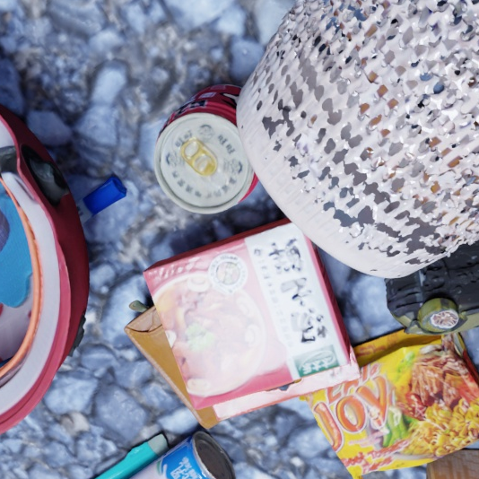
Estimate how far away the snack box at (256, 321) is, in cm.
56.1
